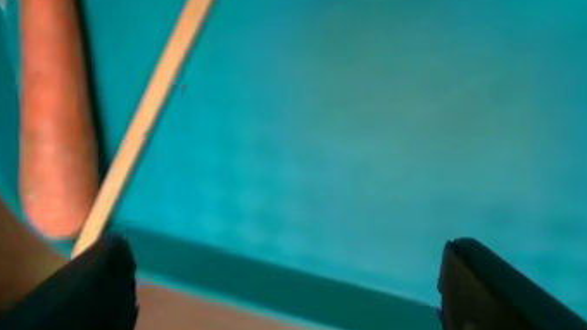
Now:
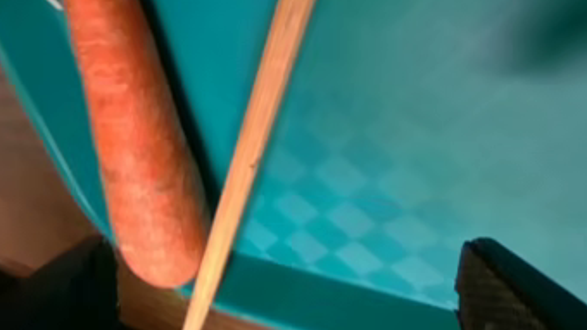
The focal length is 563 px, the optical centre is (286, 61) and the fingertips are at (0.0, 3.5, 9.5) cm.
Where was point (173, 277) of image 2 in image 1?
[64, 224]
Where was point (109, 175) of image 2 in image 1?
[28, 136]
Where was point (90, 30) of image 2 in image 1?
[39, 26]
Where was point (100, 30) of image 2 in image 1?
[46, 26]
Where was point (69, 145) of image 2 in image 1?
out of view
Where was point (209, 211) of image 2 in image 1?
[100, 177]
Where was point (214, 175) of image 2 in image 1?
[108, 149]
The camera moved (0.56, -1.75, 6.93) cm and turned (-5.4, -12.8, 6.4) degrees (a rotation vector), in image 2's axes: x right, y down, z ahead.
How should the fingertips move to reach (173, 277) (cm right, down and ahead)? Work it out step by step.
Same point in image 1: (64, 224)
Lens distortion: small
Corrected for the turn = (64, 224) rotated by (5.4, 12.8, -6.4) degrees = (218, 176)
Parallax in y = 176 - 277 = -101 px
Pixels from centre = 176 - 61 = 115 px
Depth = (focal length * move down - pixels from centre * move ahead) / parallax = (563 * (-1.75) - 115 * 6.93) / (-101) = (-985.25 - 796.95) / (-101) = -1782.2 / (-101) = 17.6 cm
Right of the camera = (x - centre x) * depth / focal length = (173 - 286) * 17.6 / 563 = -3.5 cm
Down from the camera = (y - centre y) * depth / focal length = (277 - 61) * 17.6 / 563 = 6.8 cm
From the fingertips = (right, down, depth) - fingertips = (-3.5, 6.8, 17.6) - (0.0, 3.5, 9.5) = (-3.5, 3.3, 8.1) cm
Between the fingers? no
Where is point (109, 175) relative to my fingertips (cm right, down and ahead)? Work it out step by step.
Same point in image 1: (28, 136)
Lens distortion: small
Corrected for the turn = (28, 136) rotated by (5.4, 12.8, -6.4) degrees = (176, 98)
Parallax in y = 98 - 175 = -77 px
Pixels from centre = 98 - 61 = 37 px
Depth = (focal length * move down - pixels from centre * move ahead) / parallax = (563 * (-1.75) - 37 * 6.93) / (-77) = (-985.25 - 256.41) / (-77) = -1241.66 / (-77) = 16.1 cm
Right of the camera = (x - centre x) * depth / focal length = (109 - 286) * 16.1 / 563 = -5.1 cm
Down from the camera = (y - centre y) * depth / focal length = (175 - 61) * 16.1 / 563 = 3.3 cm
From the fingertips = (right, down, depth) - fingertips = (-5.1, 3.3, 16.1) - (0.0, 3.5, 9.5) = (-5.1, -0.2, 6.6) cm
Between the fingers? no
